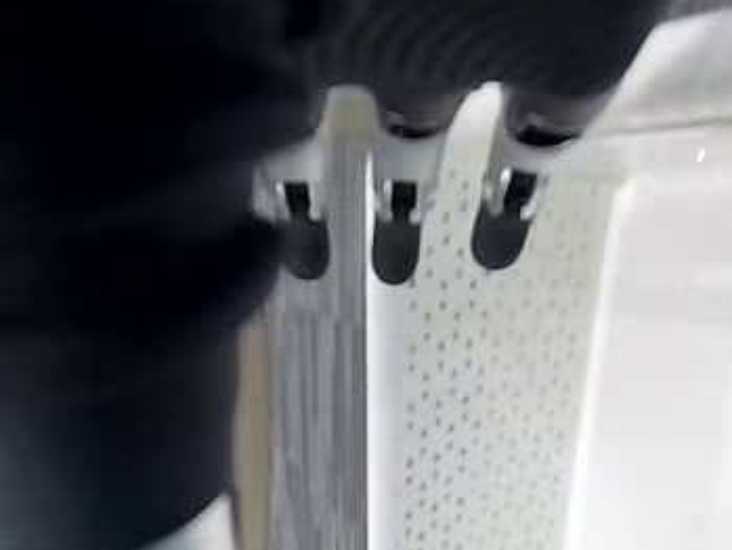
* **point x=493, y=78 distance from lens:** 92 millimetres
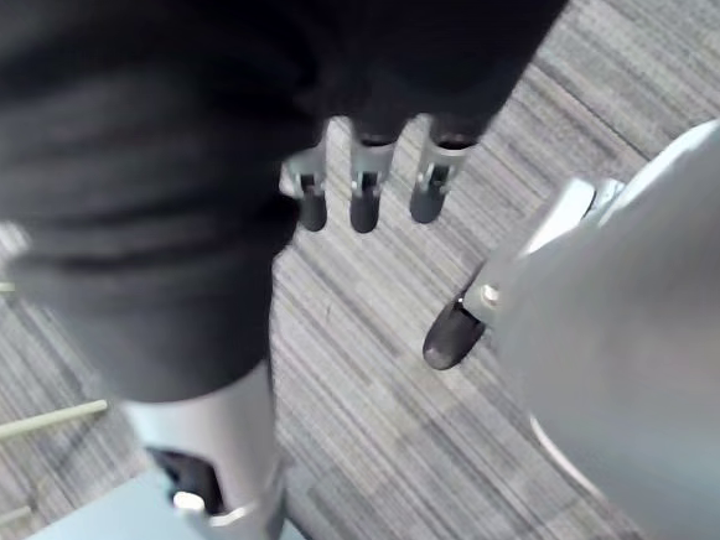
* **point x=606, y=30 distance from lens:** 509 millimetres
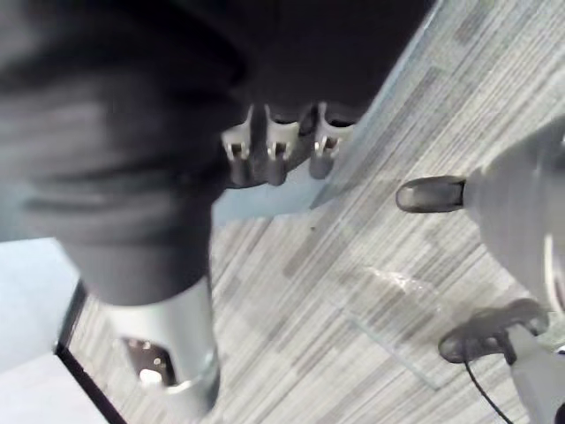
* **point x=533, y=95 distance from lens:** 431 millimetres
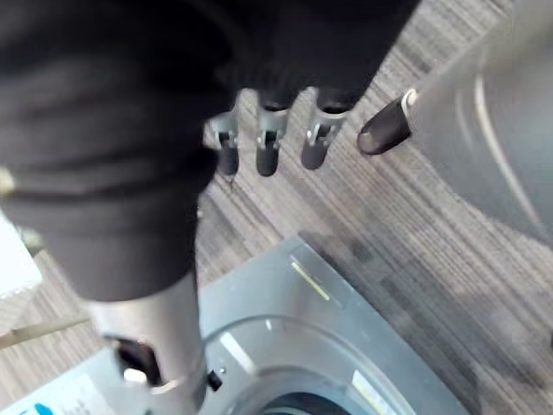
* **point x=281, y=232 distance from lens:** 657 millimetres
